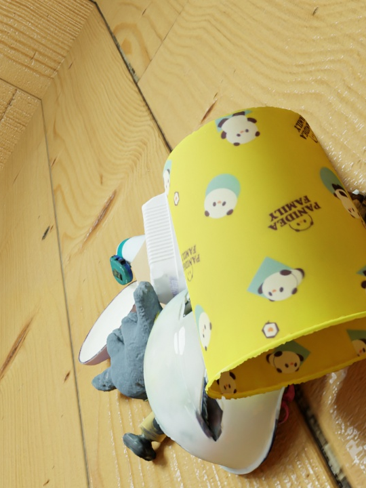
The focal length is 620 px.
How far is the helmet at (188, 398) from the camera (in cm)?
82.0
